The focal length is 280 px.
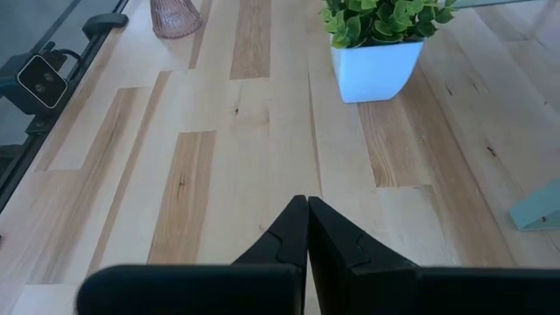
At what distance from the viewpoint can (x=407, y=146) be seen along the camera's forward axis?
241 mm

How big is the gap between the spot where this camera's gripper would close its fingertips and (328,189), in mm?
119

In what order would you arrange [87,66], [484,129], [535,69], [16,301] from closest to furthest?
[16,301], [484,129], [535,69], [87,66]

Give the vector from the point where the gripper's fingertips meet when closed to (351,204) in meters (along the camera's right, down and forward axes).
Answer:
(0.044, 0.015, 0.107)

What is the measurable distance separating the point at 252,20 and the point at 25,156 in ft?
0.971

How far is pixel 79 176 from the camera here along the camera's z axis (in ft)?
0.828

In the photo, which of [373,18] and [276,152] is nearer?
[373,18]

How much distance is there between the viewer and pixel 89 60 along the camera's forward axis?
0.354 metres

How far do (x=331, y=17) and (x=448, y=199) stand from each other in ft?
0.524

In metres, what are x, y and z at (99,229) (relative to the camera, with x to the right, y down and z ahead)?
(-0.142, 0.055, 0.221)

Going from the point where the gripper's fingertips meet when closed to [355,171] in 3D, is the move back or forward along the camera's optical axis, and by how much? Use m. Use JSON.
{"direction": "forward", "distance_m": 0.123}

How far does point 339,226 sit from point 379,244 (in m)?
0.013

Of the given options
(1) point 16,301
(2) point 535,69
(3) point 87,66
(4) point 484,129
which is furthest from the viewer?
(3) point 87,66

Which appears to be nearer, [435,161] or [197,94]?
[435,161]

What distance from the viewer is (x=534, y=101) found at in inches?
10.14

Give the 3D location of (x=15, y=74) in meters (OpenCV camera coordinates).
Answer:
(-0.243, -0.078, 0.259)

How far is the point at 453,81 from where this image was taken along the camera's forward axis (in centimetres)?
28.1

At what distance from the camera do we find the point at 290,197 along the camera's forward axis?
0.224 metres

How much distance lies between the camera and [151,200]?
232 millimetres

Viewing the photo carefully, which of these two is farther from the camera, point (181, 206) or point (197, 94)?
point (197, 94)

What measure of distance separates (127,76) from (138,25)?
11.2 centimetres

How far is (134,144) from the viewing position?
26.9 cm

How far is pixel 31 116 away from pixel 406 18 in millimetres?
372

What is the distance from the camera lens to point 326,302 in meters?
0.076

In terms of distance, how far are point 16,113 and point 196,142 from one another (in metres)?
0.215

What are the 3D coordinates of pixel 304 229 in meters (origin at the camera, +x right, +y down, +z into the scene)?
(0.007, 0.019, 0.076)

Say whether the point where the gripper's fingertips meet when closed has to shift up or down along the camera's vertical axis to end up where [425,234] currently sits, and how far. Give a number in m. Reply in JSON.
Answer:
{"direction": "down", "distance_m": 0.034}
